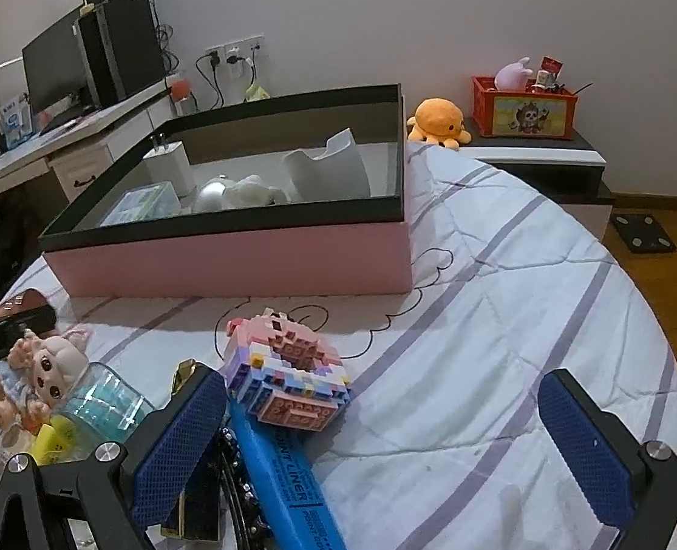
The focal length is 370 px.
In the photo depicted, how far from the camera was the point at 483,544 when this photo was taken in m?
0.098

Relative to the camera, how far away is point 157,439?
74 mm

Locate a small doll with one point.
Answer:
(50, 366)

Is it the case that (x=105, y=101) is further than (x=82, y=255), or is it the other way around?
(x=105, y=101)

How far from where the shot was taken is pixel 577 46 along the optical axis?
94.3 centimetres

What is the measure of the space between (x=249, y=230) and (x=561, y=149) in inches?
43.54

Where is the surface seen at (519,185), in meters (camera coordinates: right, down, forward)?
(0.142, -0.071, 0.266)

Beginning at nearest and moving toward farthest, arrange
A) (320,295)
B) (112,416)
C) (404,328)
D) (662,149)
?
(112,416), (404,328), (320,295), (662,149)

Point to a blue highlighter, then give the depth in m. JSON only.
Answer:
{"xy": [290, 500], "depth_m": 0.111}

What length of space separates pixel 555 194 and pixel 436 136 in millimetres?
400

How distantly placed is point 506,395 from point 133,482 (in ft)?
0.457

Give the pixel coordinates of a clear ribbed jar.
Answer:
[105, 400]

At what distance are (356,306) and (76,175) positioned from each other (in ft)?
3.960

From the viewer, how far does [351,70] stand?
3.852ft

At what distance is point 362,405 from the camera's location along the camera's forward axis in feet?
0.502

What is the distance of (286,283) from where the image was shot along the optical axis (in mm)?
206

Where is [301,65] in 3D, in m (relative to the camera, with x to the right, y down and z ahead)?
(-0.149, -0.741, 1.184)

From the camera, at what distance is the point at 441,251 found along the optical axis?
0.716 ft

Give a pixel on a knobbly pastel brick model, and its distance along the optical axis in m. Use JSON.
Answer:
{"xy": [290, 376], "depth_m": 0.132}

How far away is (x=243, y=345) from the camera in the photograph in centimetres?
13.8

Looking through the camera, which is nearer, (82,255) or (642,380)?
(642,380)
